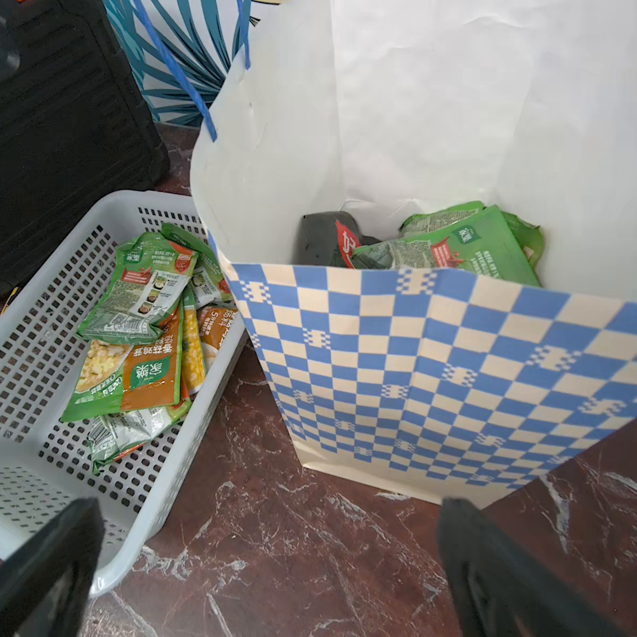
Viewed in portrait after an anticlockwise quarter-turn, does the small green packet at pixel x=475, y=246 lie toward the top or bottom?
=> Top.
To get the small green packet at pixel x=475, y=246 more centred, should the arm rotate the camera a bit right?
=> Yes.
